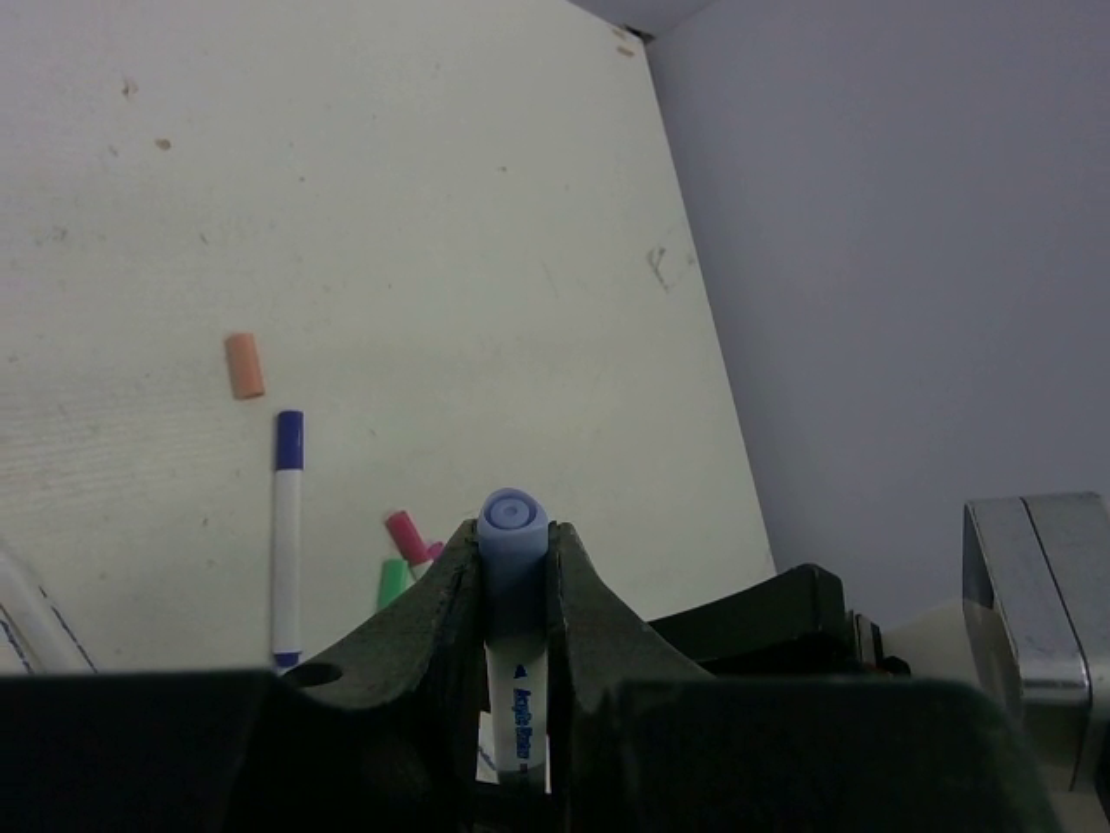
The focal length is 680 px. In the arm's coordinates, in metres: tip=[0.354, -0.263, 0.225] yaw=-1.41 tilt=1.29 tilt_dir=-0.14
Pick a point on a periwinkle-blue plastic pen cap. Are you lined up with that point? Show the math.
Periwinkle-blue plastic pen cap: pixel (510, 521)
Where the gripper would land if it went straight down: (173, 584)
Offset right in the picture ≈ -0.019 m, ignoring height (the point only appears right of the landing spot because of the viewpoint)
Offset up in the picture ≈ -0.001 m
Picture right, in the arm's axes = (cos(yaw), sin(yaw)) = (cos(-1.41), sin(-1.41)) = (0.160, -0.987)
Picture up, in the arm's axes = (-sin(yaw), cos(yaw)) = (0.987, 0.160)
Move = offset right · picture right + offset up · picture up = -0.019 · (0.160, -0.987) + (-0.001) · (0.987, 0.160) = (-0.004, 0.019) m
Target = tip + move = (0.354, -0.263) + (-0.004, 0.019) = (0.350, -0.244) m
Length of the move = √((-0.004)² + 0.019²) = 0.019 m
Lined up (within 0.02 m)? 0.019 < 0.02, so yes
